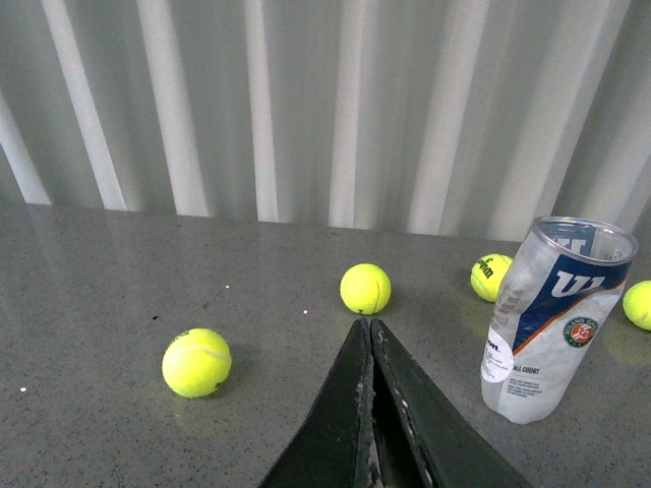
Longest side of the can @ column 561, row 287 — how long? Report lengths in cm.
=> 20.6 centimeters
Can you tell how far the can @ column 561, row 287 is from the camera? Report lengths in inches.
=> 12.7 inches
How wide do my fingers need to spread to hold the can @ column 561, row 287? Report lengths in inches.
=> 3.7 inches
